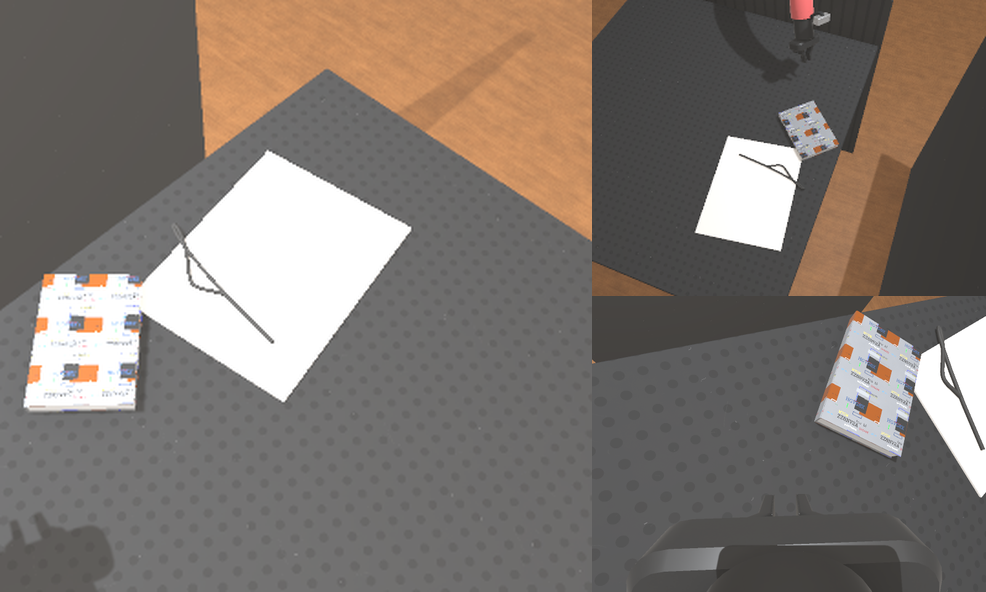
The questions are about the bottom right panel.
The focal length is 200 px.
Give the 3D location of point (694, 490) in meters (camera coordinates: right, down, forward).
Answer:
(-0.102, 0.050, 0.212)

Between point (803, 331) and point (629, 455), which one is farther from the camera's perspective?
point (803, 331)

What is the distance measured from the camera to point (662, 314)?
0.555m

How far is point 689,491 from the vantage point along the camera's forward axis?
0.692 ft

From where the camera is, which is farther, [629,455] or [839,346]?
[839,346]

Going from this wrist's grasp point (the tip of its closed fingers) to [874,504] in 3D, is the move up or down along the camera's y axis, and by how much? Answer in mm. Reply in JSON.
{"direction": "down", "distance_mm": 35}

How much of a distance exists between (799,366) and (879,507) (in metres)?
0.224

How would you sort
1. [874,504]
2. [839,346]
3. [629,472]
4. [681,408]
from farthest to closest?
1. [839,346]
2. [874,504]
3. [681,408]
4. [629,472]

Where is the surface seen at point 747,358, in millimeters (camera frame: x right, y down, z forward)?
(-54, -110, 257)

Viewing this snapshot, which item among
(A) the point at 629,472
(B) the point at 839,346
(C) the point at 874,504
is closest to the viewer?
(A) the point at 629,472

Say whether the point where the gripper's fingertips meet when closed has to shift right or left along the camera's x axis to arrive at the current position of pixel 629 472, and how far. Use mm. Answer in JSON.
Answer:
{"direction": "left", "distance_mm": 157}

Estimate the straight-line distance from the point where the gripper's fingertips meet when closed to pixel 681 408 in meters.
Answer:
0.164

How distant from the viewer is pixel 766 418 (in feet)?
0.820

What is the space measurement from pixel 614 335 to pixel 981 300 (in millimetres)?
922

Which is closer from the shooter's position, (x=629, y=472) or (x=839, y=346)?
(x=629, y=472)

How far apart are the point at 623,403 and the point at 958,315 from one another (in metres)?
0.598

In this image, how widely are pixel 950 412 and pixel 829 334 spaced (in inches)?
9.71

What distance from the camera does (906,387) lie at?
30.3 cm

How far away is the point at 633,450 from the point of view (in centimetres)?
20.3

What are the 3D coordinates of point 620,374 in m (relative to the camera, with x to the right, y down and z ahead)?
(-0.180, -0.074, 0.213)

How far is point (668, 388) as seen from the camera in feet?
0.733

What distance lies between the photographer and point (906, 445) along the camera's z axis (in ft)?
1.002

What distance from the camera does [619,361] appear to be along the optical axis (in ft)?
0.705

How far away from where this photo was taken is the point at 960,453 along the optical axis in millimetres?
332

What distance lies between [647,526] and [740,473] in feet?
0.331

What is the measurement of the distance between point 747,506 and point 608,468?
0.140 m

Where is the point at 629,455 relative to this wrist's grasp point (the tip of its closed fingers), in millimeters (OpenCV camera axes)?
(-159, -35, 52)
